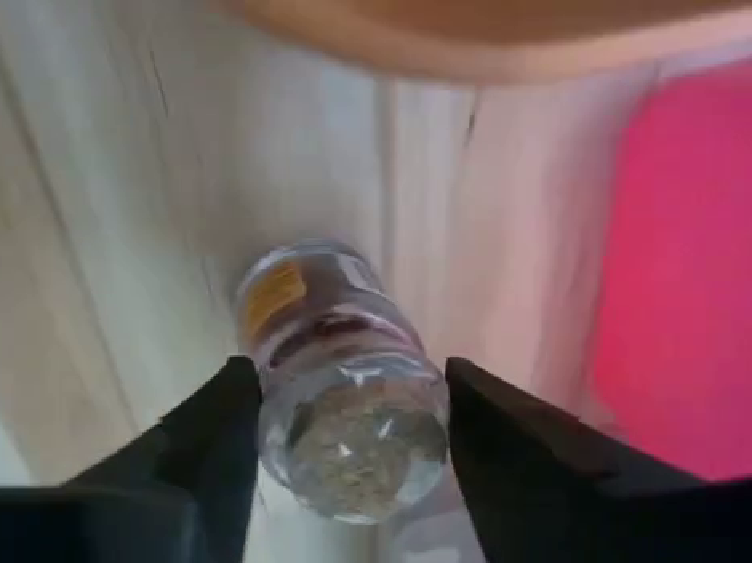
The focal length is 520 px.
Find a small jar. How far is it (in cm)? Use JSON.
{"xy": [354, 410], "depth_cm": 8.7}
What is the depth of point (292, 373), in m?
0.093
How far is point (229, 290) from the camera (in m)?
0.143
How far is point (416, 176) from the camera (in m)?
0.138
